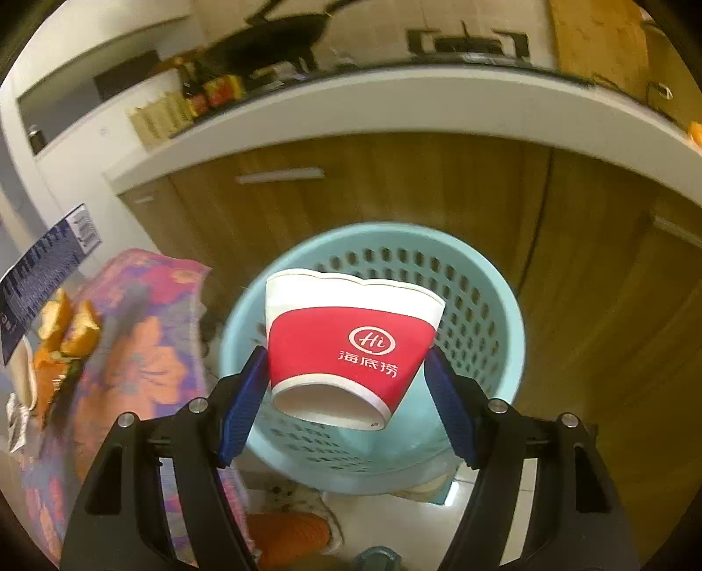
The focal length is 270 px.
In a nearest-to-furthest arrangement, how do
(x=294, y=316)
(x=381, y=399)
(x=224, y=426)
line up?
(x=224, y=426), (x=381, y=399), (x=294, y=316)

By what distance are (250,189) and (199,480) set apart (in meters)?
0.383

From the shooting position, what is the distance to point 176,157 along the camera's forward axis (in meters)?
0.340

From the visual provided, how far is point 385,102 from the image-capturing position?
184 millimetres

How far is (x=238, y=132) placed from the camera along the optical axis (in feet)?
0.862

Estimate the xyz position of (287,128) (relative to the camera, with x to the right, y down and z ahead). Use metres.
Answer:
(-0.065, -0.162, 0.239)

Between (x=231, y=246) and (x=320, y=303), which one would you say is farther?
(x=231, y=246)

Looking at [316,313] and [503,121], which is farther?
[503,121]

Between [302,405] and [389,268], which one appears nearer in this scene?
[302,405]

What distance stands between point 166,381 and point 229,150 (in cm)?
27.9

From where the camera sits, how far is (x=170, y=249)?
0.694 metres

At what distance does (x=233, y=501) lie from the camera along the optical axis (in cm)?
14.4

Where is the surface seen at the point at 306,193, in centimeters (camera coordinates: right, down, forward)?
(-5.6, -11.8, 32.7)

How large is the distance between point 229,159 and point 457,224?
0.310 m

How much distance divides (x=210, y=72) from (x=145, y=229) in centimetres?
59.9

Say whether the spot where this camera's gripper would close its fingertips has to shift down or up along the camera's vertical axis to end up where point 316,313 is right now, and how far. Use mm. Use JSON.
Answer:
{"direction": "up", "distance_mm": 24}

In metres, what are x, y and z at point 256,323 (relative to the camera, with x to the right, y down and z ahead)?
(-0.099, 0.039, 0.274)

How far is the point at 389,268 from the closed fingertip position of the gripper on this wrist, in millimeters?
220

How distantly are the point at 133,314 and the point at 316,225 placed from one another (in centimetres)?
26.2

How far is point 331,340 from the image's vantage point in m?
0.106

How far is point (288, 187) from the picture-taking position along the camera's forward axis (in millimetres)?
331

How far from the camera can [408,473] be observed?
0.447 feet

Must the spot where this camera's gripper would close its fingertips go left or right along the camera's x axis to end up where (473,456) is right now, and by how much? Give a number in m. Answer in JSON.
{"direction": "right", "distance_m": 0.034}

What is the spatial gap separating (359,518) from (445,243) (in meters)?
0.716

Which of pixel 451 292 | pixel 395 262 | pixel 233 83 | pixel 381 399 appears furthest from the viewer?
pixel 233 83

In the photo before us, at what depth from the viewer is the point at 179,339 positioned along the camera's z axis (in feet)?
0.610

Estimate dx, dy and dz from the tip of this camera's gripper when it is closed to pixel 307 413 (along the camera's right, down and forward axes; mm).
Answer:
(-20, 20, -19)
